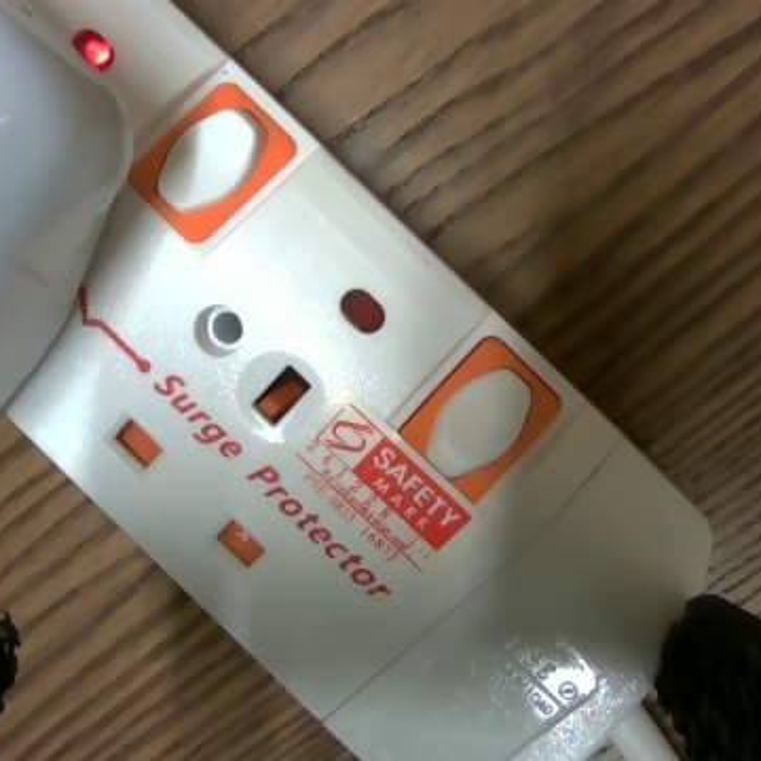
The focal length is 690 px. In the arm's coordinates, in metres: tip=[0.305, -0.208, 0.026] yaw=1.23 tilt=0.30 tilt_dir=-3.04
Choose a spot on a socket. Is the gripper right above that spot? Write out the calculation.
Socket: pixel (525, 571)
Where the gripper would land: (353, 600)
Offset right in the image ≈ 0.025 m
Offset up in the image ≈ 0.006 m
Image right, in the arm's axes = (cos(yaw), sin(yaw)) = (cos(1.23), sin(1.23)) = (0.334, 0.942)
Image up, in the arm's axes = (-sin(yaw), cos(yaw)) = (-0.942, 0.334)
Move = offset right × image right + offset up × image up = 0.025 × (0.334, 0.942) + 0.006 × (-0.942, 0.334) = (0.003, 0.026) m
New position = tip + move = (0.305, -0.208) + (0.003, 0.026) = (0.308, -0.182) m
Length of the move = √(0.003² + 0.026²) = 0.026 m
Lined up (within 0.02 m)? 0.026 ≥ 0.02, so no
